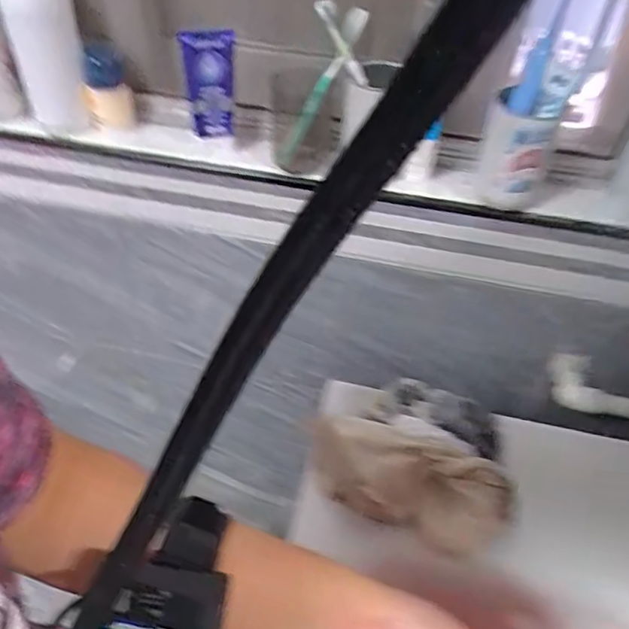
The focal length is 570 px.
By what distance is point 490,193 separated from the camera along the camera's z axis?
2.288 feet

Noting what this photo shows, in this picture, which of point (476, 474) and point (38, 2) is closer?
point (476, 474)

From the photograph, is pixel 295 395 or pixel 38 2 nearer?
pixel 38 2

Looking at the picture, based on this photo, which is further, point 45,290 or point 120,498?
point 45,290

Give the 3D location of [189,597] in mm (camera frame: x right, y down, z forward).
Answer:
(-65, 147, 297)

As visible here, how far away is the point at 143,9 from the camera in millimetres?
698

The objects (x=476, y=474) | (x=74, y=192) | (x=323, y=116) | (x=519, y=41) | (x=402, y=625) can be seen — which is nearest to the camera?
(x=402, y=625)

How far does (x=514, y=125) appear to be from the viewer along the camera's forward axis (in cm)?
63.8

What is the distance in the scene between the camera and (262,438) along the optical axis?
1.172 metres

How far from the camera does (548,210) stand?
715 mm

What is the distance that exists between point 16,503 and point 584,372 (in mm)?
770

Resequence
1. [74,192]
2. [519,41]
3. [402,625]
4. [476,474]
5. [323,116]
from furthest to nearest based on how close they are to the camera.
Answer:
[74,192]
[323,116]
[519,41]
[476,474]
[402,625]

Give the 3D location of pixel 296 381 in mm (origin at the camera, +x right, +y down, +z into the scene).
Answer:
(-31, 118, 1012)

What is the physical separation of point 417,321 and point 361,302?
3.54 inches

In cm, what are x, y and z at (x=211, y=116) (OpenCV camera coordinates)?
(-13.0, -24.7, 71.4)

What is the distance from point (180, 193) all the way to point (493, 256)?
1.400ft

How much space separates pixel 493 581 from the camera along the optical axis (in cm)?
57.3

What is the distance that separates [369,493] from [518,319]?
0.384 metres

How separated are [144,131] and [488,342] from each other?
22.74 inches

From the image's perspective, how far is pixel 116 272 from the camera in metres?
0.906

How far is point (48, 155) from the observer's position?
77.3cm

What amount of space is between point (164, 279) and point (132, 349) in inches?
8.66

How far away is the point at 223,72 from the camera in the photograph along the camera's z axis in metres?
0.690
